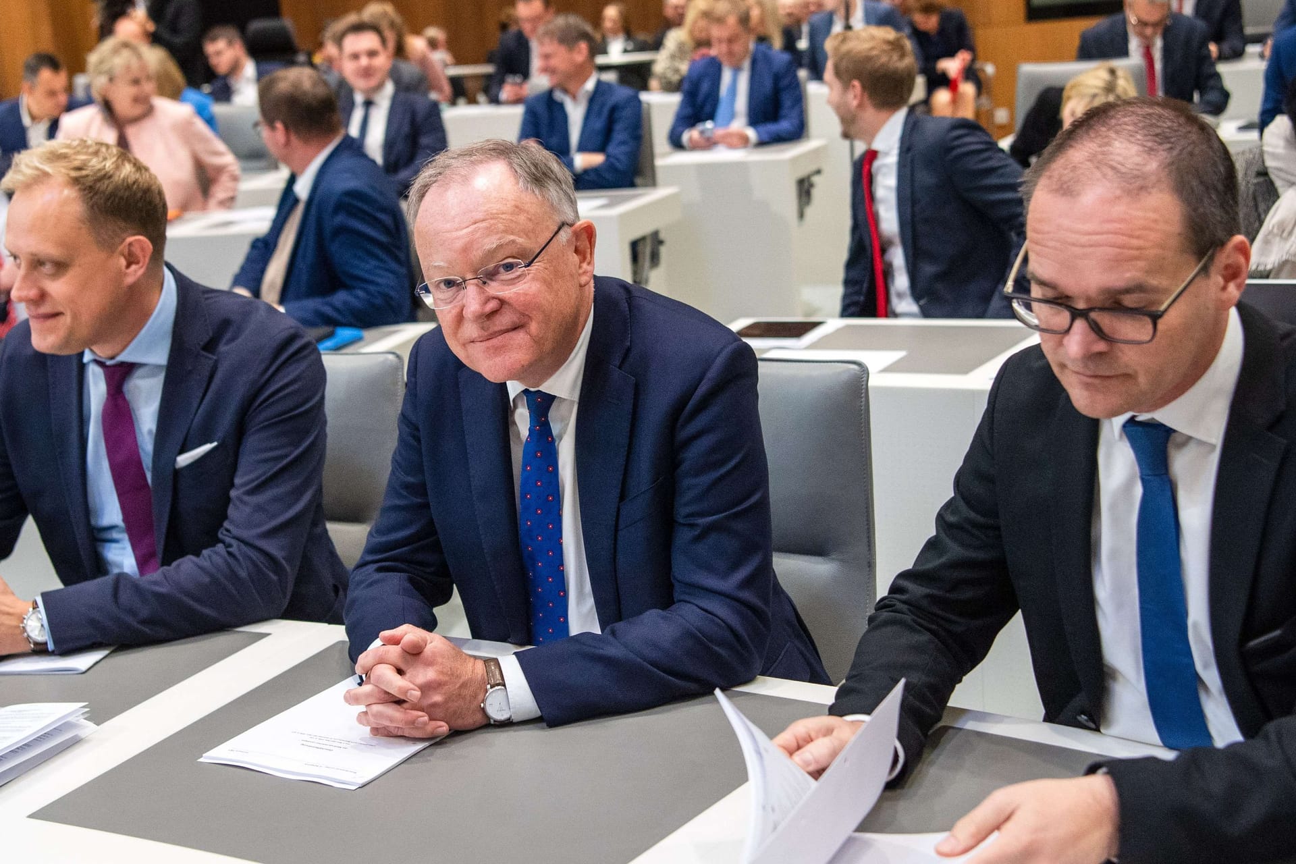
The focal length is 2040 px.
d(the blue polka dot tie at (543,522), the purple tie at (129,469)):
0.63 m.
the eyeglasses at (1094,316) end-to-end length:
0.14 m.
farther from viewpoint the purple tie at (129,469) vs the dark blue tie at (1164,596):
The purple tie.
